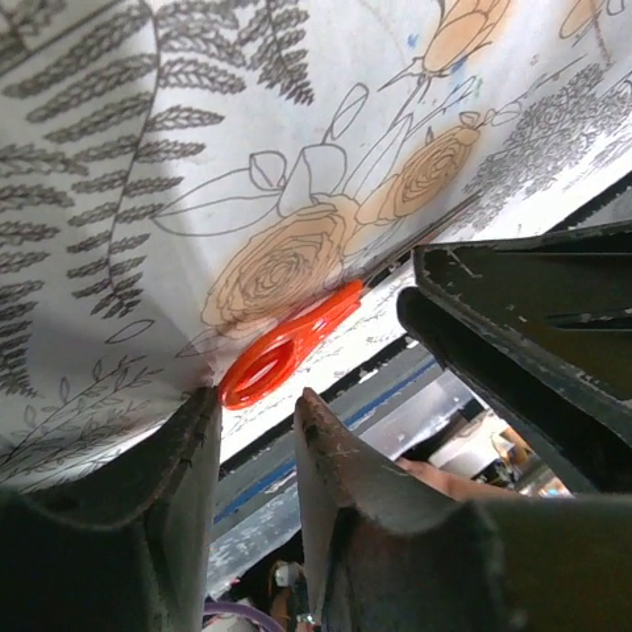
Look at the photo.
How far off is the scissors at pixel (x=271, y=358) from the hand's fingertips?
1.1 centimetres

